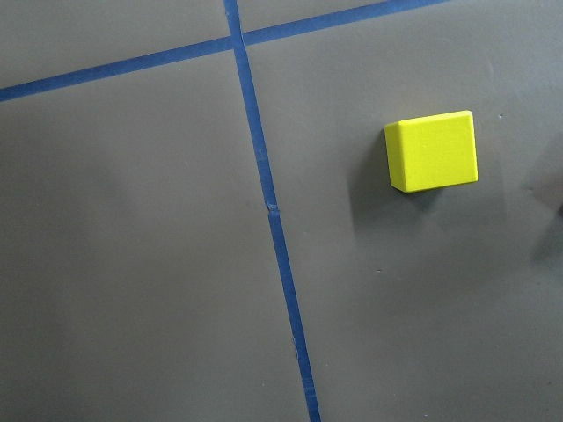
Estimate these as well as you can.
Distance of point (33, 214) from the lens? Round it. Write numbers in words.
Thirty-four centimetres
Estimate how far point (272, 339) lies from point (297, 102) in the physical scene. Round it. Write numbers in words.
Twenty centimetres
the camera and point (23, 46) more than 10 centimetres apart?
Yes
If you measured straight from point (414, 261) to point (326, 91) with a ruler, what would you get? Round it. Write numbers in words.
Fifteen centimetres
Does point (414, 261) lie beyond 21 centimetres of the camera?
Yes
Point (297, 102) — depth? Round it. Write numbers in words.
Thirty-two centimetres
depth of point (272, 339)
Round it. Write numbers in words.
Thirty-five centimetres
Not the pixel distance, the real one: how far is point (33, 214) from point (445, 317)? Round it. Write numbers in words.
Thirty-six centimetres
